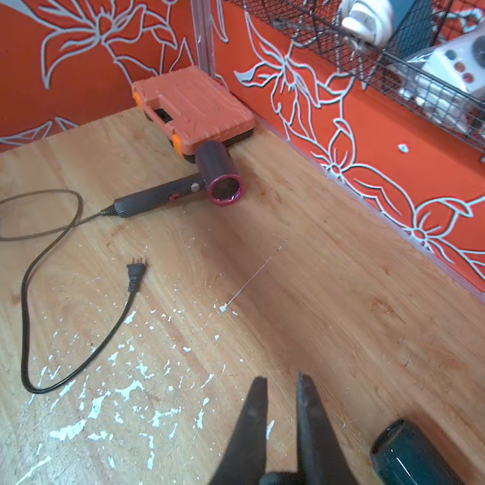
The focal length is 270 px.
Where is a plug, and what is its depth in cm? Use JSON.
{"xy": [136, 268], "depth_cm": 45.0}
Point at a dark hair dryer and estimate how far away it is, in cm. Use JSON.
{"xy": [217, 179], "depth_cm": 50.1}
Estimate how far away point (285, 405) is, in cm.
37.6
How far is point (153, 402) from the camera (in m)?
0.36
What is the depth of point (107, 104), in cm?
70.6
